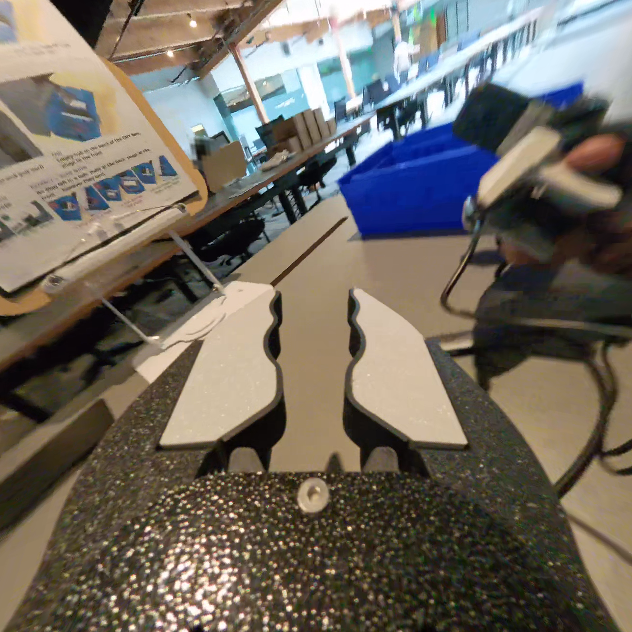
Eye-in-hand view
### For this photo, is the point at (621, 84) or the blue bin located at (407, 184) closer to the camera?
the blue bin located at (407, 184)

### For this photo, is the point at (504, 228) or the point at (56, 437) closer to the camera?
the point at (504, 228)

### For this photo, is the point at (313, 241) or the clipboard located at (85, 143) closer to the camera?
the clipboard located at (85, 143)

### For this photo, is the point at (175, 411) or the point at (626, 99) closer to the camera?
the point at (175, 411)

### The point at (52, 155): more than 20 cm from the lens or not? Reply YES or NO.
YES

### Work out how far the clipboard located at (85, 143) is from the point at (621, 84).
109.9 cm

